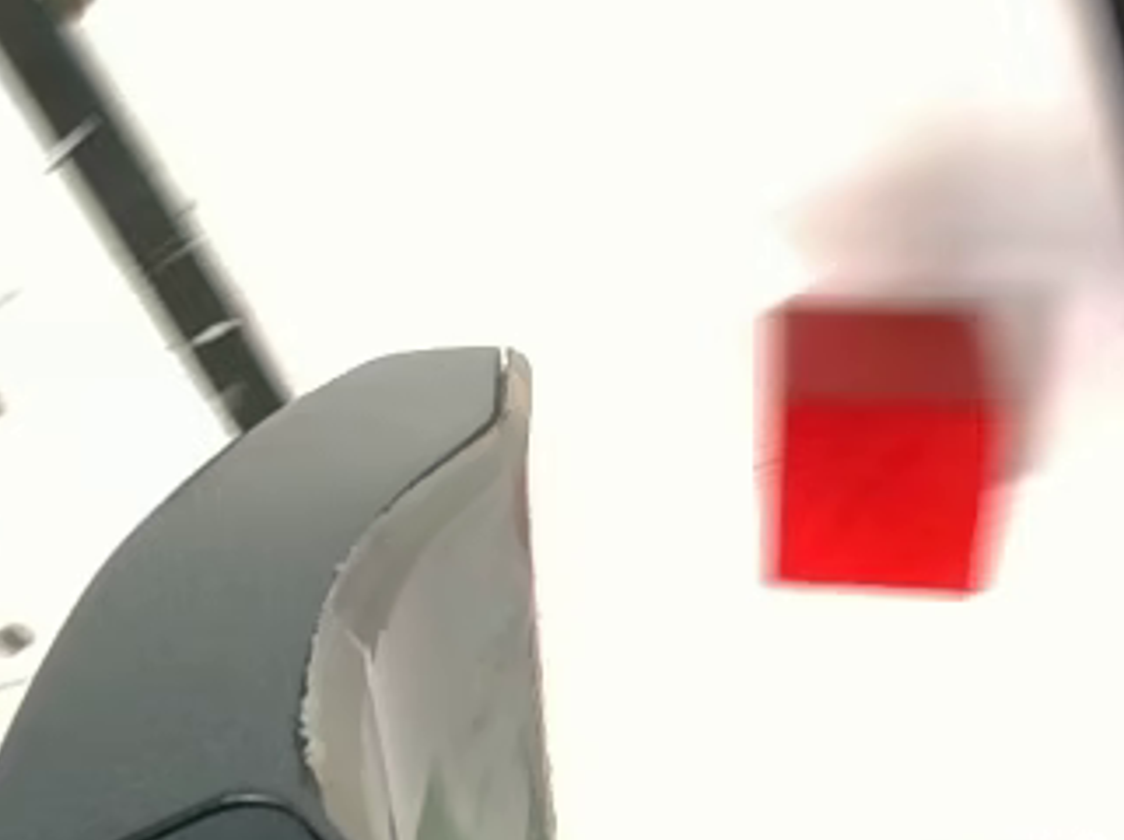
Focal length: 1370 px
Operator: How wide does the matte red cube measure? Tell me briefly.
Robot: Somewhere near 3.7 centimetres.
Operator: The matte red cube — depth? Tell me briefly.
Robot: Approximately 23.4 centimetres.
